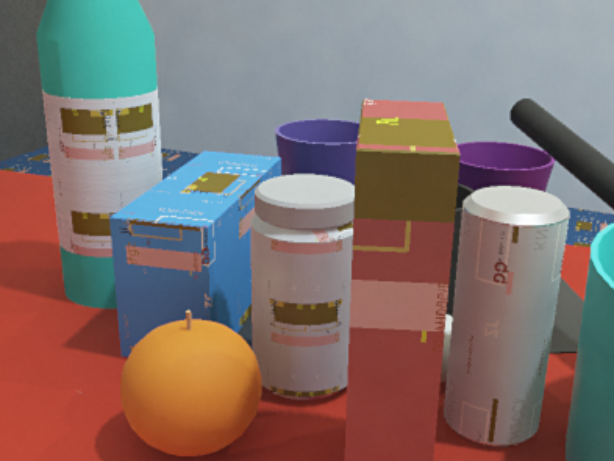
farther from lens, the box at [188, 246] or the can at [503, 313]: box
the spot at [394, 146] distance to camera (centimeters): 31
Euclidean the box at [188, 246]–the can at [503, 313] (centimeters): 19
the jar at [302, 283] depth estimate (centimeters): 44
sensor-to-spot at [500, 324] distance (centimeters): 40
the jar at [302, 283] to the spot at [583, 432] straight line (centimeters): 16
